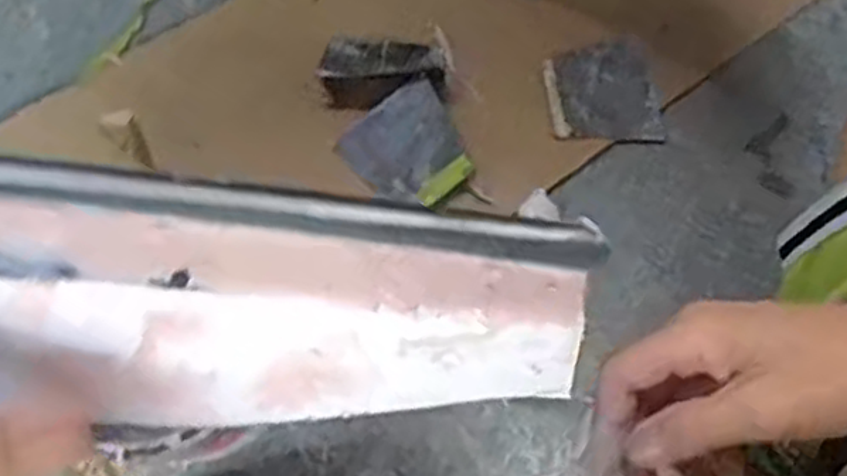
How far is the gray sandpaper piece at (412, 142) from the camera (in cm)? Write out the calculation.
Endpoints: (355, 174), (447, 106)
Real span ≈ 10.0 cm
Apparent span = √((447 − 355)² + (174 − 106)²) = 114 px
Focal length ≈ 890 px
Depth = focal length × real span ÷ apparent span = 890 × 10.0 ÷ 114 = 78.1 cm
